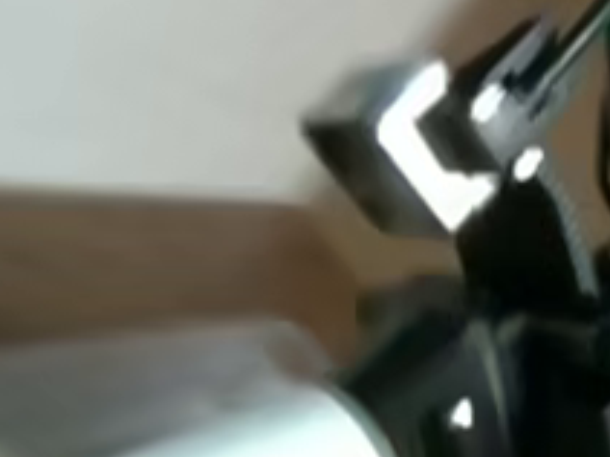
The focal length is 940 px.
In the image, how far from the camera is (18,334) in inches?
28.18

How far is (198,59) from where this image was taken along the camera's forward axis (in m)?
0.878

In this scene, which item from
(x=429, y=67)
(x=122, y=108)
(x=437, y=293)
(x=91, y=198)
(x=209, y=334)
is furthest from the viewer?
(x=91, y=198)

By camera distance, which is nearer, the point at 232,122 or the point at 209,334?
the point at 209,334

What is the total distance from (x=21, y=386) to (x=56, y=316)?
21.8cm

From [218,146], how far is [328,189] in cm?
22.9

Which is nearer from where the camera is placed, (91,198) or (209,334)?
(209,334)

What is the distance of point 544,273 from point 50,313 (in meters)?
0.579

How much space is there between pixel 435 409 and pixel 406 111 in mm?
70

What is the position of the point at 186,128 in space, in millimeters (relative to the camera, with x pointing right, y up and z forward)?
(-108, 92, 938)

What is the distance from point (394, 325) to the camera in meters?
0.254

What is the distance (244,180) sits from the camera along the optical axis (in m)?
1.077

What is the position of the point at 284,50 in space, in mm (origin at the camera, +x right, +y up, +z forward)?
(-15, 170, 950)

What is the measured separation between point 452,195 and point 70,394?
0.416 metres

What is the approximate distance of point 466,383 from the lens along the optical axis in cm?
22.1

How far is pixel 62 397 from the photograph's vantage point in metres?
0.581

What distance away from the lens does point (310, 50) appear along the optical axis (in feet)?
3.208

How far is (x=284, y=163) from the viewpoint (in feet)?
3.629

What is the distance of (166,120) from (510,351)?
0.716m

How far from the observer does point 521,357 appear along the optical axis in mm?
226

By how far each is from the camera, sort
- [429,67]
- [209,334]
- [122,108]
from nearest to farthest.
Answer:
[429,67] → [209,334] → [122,108]

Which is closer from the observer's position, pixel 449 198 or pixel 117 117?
pixel 449 198

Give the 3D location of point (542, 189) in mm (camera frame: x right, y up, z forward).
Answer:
(59, 10, 229)
